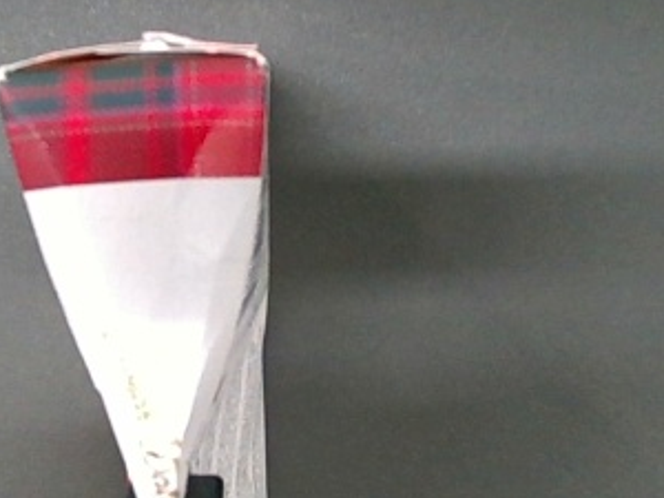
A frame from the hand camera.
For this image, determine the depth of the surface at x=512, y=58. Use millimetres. Depth: 230 millimetres.
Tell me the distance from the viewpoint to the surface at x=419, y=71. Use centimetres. That's 22.8 centimetres.
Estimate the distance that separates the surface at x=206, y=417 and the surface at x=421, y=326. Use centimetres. About 10.7 centimetres.
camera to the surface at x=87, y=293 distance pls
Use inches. It's roughly 5.3 inches from the lens.
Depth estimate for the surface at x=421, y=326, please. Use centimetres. About 24.0 centimetres.
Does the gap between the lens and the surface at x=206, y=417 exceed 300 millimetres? no
